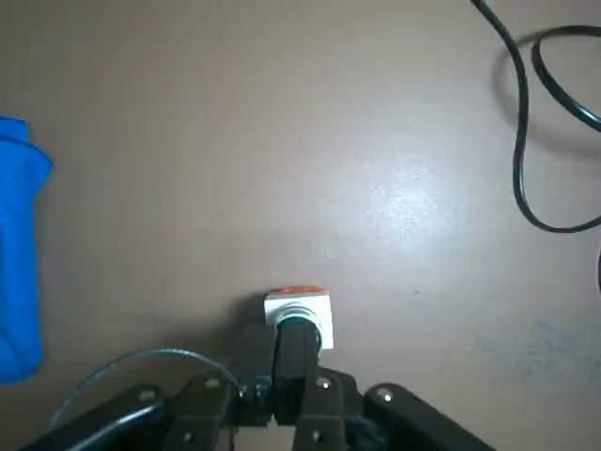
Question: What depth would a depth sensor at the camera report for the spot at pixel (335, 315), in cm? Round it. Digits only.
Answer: 25

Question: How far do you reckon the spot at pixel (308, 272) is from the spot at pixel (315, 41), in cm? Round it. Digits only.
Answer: 15

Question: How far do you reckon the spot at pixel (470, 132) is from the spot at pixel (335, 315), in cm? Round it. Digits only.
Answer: 15

